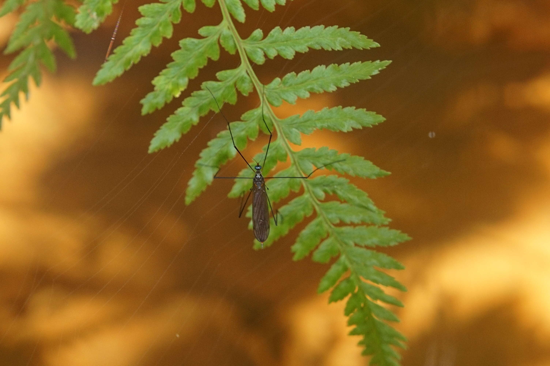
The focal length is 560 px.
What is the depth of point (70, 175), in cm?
12.3
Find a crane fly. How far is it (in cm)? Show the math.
Position in the image: (258, 185)
Edge pixels: (207, 87), (263, 247)
Size in the image = √((263 - 207)² + (247 - 87)²) = 170 px
Real size ≈ 3.1 cm
Distance from the camera = focal length × real size / size in the image = 560 × 3.1 / 170 = 10.2 cm
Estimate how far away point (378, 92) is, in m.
0.14
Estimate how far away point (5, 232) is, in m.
0.12
